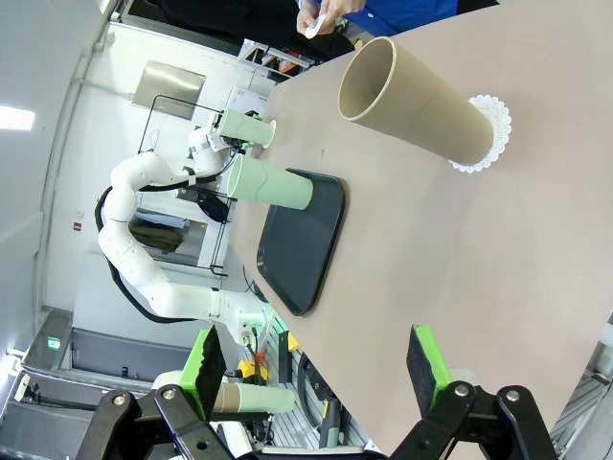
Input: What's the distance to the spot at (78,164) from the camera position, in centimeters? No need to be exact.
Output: Roughly 349 cm.
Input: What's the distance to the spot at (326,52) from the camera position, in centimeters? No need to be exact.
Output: Roughly 238 cm.
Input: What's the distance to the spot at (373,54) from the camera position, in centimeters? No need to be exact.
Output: Roughly 30 cm.
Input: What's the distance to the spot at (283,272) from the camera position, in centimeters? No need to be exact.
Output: Roughly 74 cm.
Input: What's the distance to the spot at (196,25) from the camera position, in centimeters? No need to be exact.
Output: Roughly 212 cm.
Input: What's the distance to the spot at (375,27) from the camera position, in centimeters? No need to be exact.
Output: Roughly 72 cm.
